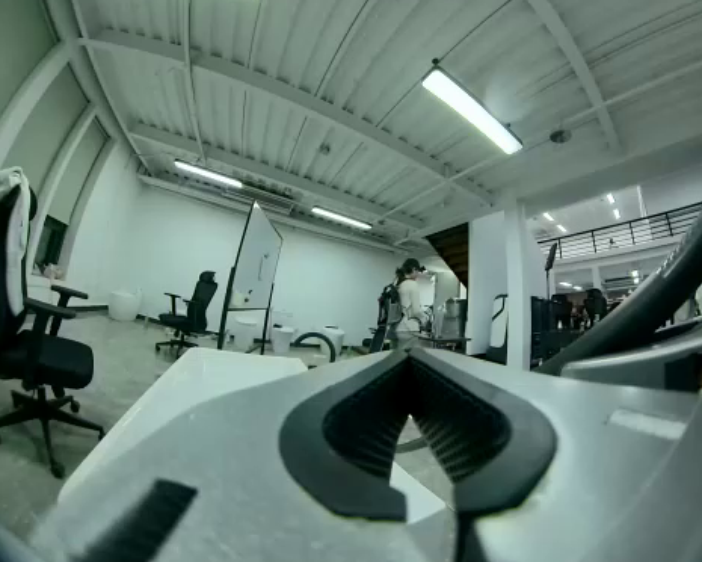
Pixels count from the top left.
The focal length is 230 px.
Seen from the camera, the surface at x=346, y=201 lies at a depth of 3.75 metres.
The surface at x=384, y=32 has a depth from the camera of 1.08 metres.
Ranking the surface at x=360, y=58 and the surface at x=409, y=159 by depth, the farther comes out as the surface at x=409, y=159.
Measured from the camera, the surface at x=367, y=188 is 3.47 metres away.
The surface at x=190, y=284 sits 4.07 metres from the camera.
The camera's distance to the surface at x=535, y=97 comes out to 1.16 metres.
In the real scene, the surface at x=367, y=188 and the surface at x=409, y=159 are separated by 1.28 metres, point to point.
